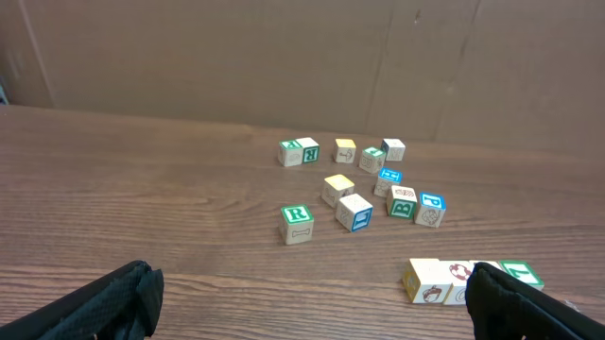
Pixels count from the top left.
Q: Find the depth of the desk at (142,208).
A: Roughly 36 cm.
Q: How wide is the lone cube where the fingers would close on it?
A: Roughly 3 cm.
Q: Along the viewing direction, how far away is the lone cube?
A: Roughly 32 cm.
